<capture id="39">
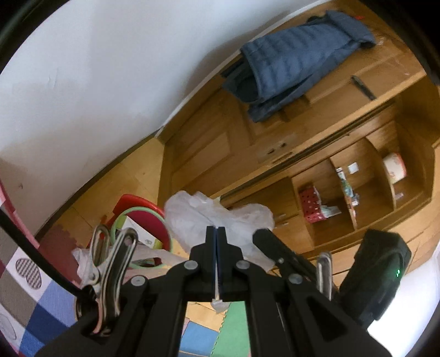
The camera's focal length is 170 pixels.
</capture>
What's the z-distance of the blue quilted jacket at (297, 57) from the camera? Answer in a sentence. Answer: Looking through the camera, the blue quilted jacket at (297, 57) is about 37.5 cm away.
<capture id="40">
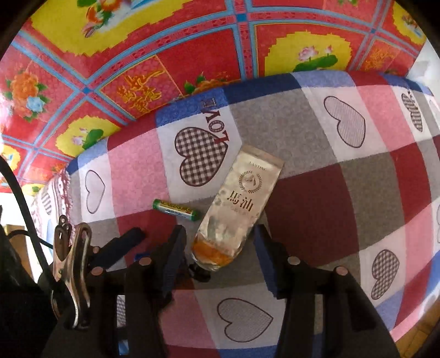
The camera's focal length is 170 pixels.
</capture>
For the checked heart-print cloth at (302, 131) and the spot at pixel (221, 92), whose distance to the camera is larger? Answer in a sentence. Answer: Ranking the checked heart-print cloth at (302, 131) and the spot at pixel (221, 92) by depth, the farther comes out as the spot at pixel (221, 92).
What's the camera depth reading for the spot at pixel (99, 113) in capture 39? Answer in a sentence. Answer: The camera depth at the spot at pixel (99, 113) in capture 39 is 42.5 cm.
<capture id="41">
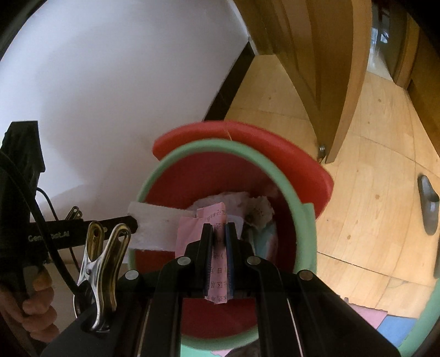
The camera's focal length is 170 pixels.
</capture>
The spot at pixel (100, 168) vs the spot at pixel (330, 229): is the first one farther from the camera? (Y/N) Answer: N.
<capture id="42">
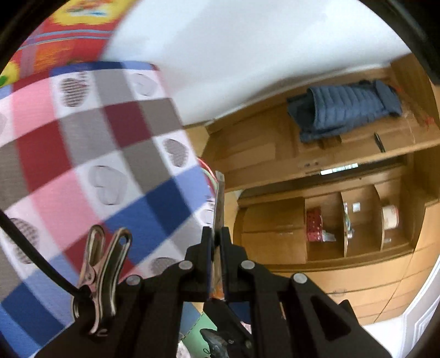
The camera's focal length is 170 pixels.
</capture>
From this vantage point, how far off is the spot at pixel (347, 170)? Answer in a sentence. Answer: The camera is separated from the spot at pixel (347, 170) by 129.2 cm.
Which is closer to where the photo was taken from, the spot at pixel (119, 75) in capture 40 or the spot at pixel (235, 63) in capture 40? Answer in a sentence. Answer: When the spot at pixel (119, 75) in capture 40 and the spot at pixel (235, 63) in capture 40 are compared by distance to the camera, the closer is the spot at pixel (119, 75) in capture 40.
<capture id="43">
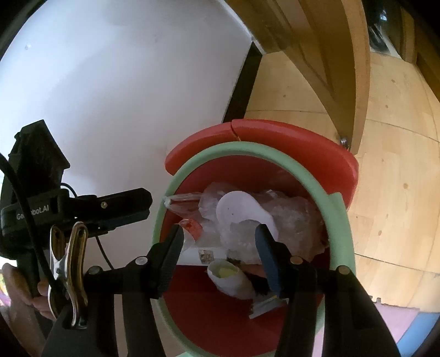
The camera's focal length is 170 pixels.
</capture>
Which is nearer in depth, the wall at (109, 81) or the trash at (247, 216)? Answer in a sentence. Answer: Of the wall at (109, 81) and the trash at (247, 216), nearest the camera position is the trash.
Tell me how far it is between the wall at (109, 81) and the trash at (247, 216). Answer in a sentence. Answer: The actual distance between the wall at (109, 81) and the trash at (247, 216) is close to 51.0 cm.
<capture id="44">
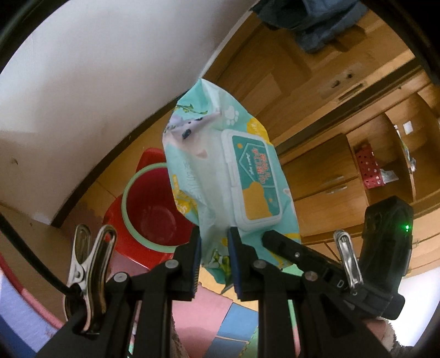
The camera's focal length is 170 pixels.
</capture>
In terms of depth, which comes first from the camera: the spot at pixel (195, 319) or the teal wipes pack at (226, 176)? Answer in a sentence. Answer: Comparing the spot at pixel (195, 319) with the teal wipes pack at (226, 176), the nearer to the camera is the teal wipes pack at (226, 176).
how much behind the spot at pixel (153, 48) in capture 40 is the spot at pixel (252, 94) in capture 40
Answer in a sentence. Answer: Along the optical axis, the spot at pixel (252, 94) in capture 40 is offset behind the spot at pixel (153, 48) in capture 40 by 5.0 cm.
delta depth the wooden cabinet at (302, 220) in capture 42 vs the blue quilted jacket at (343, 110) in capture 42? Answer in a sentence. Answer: Along the optical axis, the wooden cabinet at (302, 220) in capture 42 is offset behind the blue quilted jacket at (343, 110) in capture 42 by 73.9 cm.
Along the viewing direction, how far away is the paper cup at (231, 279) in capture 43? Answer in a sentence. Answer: Along the camera's viewing axis, the paper cup at (231, 279) in capture 43 is 18.3 cm out.
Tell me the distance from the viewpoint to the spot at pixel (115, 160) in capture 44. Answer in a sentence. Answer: The camera sees the spot at pixel (115, 160) in capture 44 at a depth of 83.1 cm.
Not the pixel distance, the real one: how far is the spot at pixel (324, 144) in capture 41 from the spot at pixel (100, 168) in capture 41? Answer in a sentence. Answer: The estimated distance from the spot at pixel (100, 168) in capture 41 to the spot at pixel (324, 144) in capture 41 is 73.5 cm.
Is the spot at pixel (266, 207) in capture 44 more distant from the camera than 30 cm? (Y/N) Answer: N.
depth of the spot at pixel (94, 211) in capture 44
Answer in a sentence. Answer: The spot at pixel (94, 211) in capture 44 sits 69.6 cm from the camera.
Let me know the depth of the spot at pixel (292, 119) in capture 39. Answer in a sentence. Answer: Looking through the camera, the spot at pixel (292, 119) in capture 39 is about 55.7 cm away.
